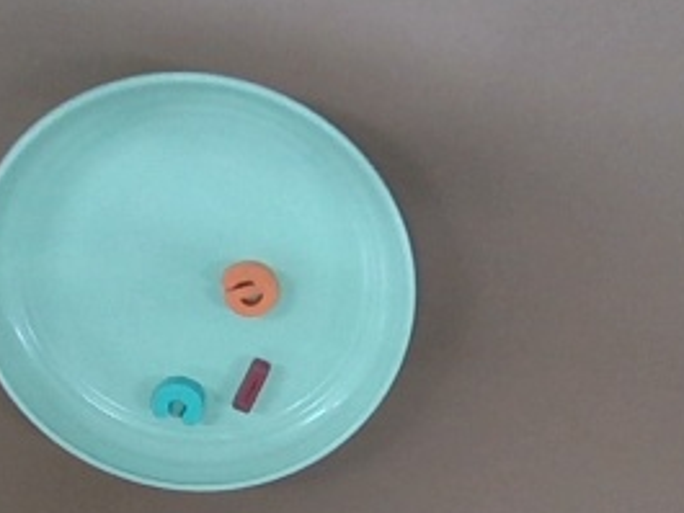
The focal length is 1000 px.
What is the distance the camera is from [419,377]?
48.4 centimetres

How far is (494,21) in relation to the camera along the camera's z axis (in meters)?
0.43

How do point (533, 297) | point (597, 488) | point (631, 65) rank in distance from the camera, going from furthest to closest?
point (597, 488)
point (533, 297)
point (631, 65)

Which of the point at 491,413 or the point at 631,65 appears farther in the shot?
the point at 491,413

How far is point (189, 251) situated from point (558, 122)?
0.567ft

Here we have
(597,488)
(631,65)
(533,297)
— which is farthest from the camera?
(597,488)

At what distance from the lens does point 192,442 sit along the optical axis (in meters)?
0.48

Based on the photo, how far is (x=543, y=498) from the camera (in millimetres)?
509

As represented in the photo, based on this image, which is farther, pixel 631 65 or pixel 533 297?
pixel 533 297

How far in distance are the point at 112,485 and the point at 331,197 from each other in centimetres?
18.9

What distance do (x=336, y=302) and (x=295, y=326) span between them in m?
0.02

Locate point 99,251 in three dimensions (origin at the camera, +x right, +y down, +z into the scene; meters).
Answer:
(-0.111, -0.002, 0.454)

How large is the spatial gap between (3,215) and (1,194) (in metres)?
0.01

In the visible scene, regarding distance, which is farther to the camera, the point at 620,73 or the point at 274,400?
the point at 274,400

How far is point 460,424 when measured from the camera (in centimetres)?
49.4

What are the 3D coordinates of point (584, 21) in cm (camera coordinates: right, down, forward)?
(10.0, -9.7, 43.3)

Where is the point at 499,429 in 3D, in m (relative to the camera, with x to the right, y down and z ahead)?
(0.077, 0.086, 0.495)

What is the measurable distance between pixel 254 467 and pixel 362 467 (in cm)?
6.0

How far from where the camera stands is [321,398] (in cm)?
47.3

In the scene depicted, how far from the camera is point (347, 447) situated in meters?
0.49

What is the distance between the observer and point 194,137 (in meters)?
0.44

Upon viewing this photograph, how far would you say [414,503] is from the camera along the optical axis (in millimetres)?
507

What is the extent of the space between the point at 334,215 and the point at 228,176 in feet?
0.16
